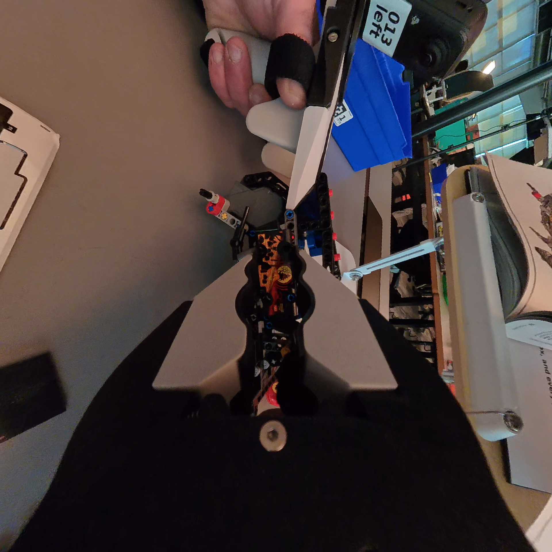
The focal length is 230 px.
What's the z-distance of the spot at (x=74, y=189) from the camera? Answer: 13.7 cm
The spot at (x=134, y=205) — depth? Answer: 16.0 cm
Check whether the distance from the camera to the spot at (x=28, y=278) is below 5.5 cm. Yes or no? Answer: no
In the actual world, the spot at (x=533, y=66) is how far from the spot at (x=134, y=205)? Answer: 774.1 cm
